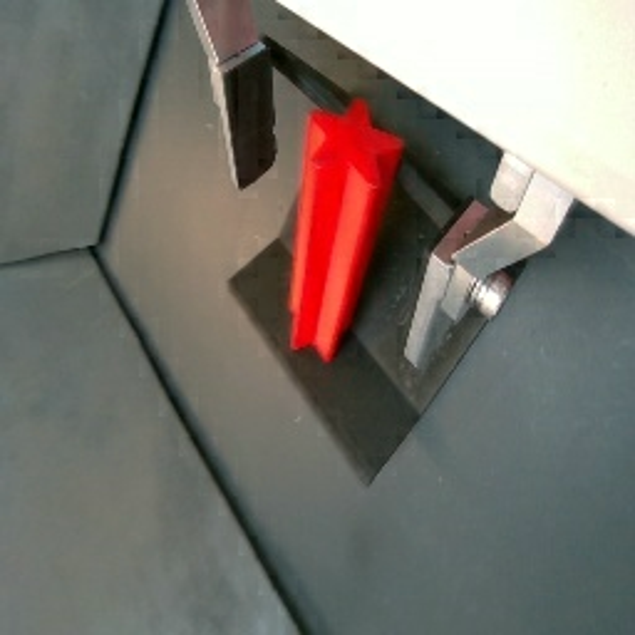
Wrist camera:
range to the point at x=140, y=388: 32.6cm.
closest to lens, the point at x=390, y=336 or the point at x=177, y=450: The point at x=390, y=336.
more distant of the point at x=157, y=472 / the point at x=457, y=591: The point at x=157, y=472.
lens-to-point at x=184, y=422 distance: 32.6cm.
the point at x=259, y=564 depth (from camera): 27.6cm.
d(the point at x=457, y=591, the point at x=184, y=422): 22.4cm.
